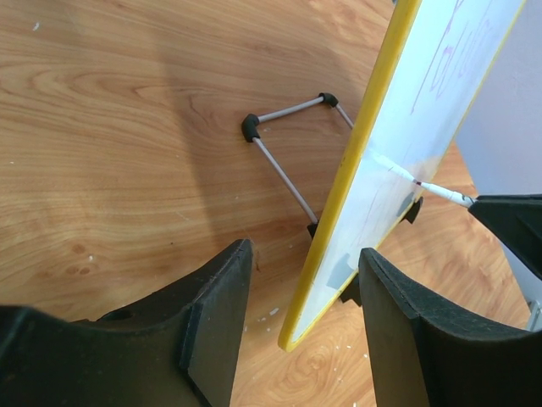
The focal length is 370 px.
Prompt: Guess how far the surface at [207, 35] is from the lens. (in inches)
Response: 12.2 inches

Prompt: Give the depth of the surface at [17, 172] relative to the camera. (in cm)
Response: 18.2 centimetres

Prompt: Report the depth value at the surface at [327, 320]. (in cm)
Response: 27.7 centimetres

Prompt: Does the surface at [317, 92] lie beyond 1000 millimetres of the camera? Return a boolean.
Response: False

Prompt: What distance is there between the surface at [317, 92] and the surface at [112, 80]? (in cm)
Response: 22.3 centimetres

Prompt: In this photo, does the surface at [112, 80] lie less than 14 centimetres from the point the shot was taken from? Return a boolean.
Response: False

